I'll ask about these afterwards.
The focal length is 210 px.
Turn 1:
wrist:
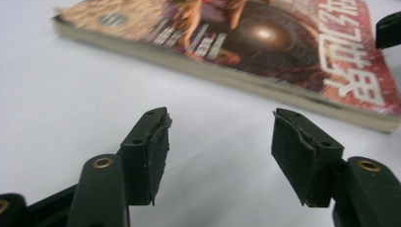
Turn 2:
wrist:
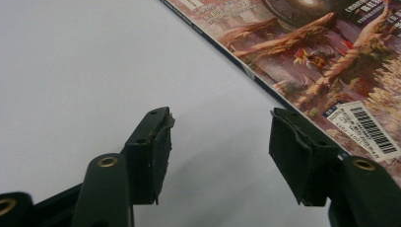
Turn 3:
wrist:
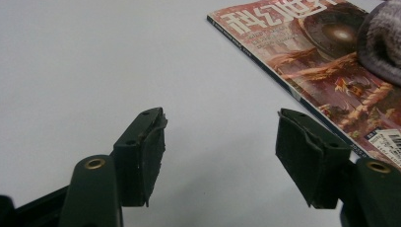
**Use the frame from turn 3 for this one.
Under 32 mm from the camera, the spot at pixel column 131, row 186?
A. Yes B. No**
B.

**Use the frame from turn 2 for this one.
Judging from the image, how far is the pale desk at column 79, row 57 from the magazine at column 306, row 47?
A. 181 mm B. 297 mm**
A.

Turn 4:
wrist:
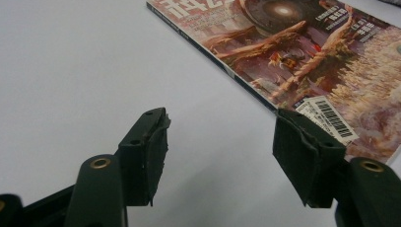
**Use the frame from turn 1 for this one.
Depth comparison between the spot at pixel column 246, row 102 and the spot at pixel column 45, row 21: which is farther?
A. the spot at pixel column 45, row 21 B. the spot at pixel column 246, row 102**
A.

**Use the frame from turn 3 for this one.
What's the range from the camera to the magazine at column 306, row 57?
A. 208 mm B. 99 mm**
A.

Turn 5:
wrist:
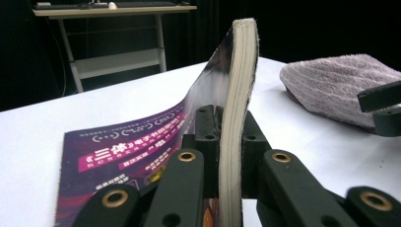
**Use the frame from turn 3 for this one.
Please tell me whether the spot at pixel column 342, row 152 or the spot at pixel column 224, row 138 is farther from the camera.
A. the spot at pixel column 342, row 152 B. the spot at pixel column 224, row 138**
B.

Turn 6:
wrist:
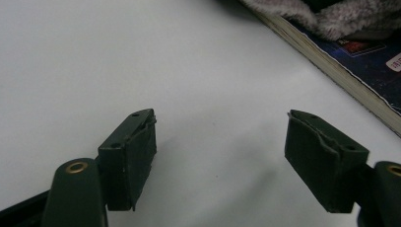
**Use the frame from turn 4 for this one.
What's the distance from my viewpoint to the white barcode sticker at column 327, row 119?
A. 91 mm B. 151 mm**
B.

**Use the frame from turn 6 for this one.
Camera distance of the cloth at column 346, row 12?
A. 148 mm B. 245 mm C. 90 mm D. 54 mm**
A.

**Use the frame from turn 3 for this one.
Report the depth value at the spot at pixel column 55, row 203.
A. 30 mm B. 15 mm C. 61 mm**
C.

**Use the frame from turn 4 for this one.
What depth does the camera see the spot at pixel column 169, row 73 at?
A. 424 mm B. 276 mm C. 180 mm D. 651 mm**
C.

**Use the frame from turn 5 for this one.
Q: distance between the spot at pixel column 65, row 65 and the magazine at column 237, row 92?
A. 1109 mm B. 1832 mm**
B.

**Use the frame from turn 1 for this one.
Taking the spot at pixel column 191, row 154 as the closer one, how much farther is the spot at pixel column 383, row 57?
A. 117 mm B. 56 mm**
B.

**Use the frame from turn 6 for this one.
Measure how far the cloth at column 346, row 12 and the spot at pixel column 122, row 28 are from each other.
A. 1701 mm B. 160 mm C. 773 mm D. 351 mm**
B.

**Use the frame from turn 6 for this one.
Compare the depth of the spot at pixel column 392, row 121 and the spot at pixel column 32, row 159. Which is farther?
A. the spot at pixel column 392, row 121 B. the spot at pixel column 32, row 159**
A.

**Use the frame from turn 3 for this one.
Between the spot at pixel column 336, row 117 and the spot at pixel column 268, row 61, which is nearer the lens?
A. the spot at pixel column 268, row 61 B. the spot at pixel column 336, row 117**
B.

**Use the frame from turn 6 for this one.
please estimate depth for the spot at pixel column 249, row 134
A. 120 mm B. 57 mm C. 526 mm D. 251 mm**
A.

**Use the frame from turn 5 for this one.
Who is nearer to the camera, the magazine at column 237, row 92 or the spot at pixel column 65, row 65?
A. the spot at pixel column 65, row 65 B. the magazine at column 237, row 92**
B.

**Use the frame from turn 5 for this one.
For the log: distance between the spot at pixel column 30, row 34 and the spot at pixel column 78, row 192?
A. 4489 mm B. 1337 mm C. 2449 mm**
B.

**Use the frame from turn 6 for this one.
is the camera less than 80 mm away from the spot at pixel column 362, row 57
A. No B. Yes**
A.

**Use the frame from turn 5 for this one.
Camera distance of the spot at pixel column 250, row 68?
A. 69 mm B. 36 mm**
A.

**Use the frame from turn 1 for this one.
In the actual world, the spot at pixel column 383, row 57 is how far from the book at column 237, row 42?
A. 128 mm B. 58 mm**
A.

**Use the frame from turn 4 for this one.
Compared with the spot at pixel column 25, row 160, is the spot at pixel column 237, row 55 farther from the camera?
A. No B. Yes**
B.

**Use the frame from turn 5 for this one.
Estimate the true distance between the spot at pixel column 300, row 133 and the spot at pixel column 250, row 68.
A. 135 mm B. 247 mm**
B.

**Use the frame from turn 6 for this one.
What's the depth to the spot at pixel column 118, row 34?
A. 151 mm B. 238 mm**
A.

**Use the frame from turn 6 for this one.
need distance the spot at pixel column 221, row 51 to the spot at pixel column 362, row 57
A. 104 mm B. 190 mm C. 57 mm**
A.

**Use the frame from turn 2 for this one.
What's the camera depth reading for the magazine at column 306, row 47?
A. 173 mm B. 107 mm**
A.

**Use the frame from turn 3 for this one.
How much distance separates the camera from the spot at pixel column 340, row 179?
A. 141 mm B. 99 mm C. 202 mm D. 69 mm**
D.

